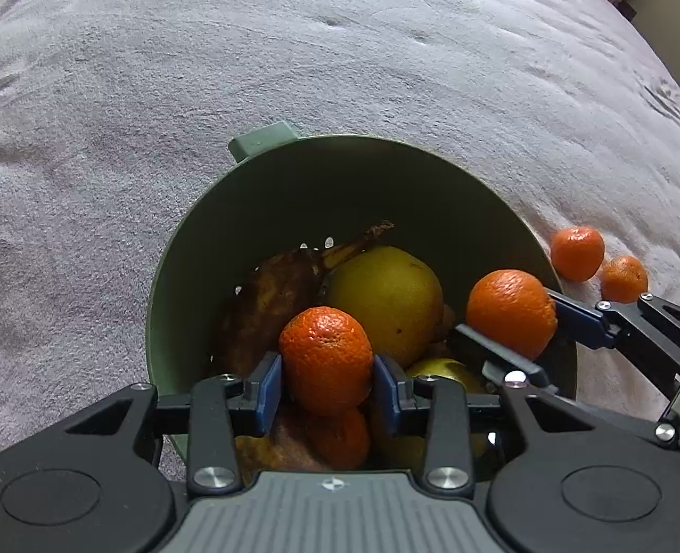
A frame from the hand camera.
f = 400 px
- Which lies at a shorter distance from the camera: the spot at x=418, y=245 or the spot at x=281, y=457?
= spot at x=281, y=457
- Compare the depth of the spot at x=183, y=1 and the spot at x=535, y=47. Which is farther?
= spot at x=535, y=47
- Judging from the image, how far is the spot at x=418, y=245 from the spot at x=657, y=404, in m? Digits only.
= 0.277
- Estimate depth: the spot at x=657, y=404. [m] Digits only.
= 0.258
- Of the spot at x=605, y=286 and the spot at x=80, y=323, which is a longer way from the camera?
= spot at x=605, y=286
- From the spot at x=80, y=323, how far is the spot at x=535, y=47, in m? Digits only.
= 0.618
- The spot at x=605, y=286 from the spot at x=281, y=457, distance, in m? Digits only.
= 0.282
